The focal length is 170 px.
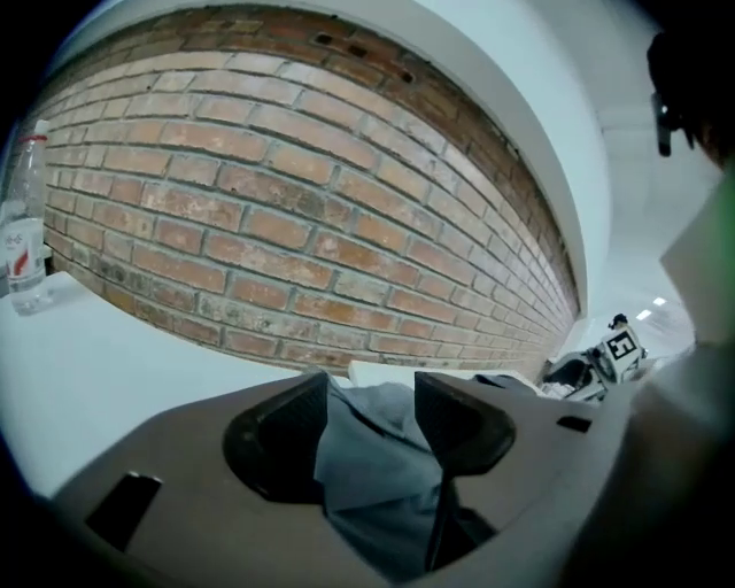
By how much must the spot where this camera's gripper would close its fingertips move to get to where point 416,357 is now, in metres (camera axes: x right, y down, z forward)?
(0.122, 0.138, 0.367)

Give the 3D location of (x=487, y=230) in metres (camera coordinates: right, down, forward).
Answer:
(0.316, -0.169, 0.406)

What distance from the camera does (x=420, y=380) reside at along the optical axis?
0.276ft

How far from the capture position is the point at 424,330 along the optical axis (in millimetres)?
446

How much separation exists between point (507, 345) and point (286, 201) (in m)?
0.987

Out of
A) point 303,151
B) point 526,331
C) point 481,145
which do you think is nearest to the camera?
point 303,151

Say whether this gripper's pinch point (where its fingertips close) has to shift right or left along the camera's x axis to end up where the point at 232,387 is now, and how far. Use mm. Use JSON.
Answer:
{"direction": "left", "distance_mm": 203}

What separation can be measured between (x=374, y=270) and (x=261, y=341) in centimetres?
27.7

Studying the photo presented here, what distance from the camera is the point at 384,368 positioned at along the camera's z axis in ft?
1.207

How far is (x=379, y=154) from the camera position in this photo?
26.8cm

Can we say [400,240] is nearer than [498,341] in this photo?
Yes

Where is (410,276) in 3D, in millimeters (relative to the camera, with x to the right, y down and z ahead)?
(86, -35, 375)

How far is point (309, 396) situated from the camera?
0.072 metres

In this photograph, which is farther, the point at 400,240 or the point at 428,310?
the point at 428,310

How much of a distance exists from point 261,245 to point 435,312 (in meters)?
0.421

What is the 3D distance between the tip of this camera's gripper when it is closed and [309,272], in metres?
0.244

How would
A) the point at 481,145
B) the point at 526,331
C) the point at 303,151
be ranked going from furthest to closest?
the point at 526,331 → the point at 481,145 → the point at 303,151

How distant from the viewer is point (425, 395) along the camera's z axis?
0.263ft

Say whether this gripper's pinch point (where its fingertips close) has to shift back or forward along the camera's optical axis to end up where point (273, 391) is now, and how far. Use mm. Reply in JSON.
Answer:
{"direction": "back", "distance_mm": 49}

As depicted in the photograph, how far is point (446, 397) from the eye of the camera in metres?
0.065

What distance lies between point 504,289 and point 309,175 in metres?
0.661

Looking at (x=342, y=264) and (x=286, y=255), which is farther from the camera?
(x=342, y=264)

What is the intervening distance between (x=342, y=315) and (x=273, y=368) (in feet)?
0.541

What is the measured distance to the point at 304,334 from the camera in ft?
1.117

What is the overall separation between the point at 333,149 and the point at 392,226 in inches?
6.92

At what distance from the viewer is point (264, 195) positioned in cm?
23.6

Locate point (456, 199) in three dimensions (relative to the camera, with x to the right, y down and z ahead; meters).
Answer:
(0.195, -0.214, 0.347)
